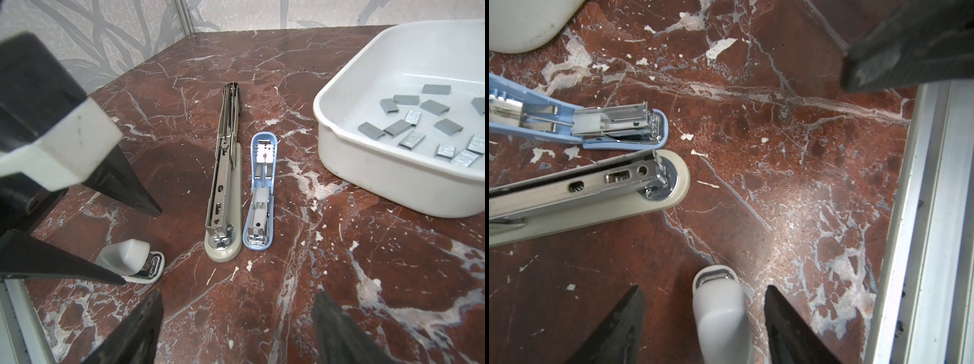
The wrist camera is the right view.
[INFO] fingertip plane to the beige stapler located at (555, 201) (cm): 3.3
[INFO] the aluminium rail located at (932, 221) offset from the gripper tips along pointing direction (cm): 4.7
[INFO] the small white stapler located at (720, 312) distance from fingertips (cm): 1.0
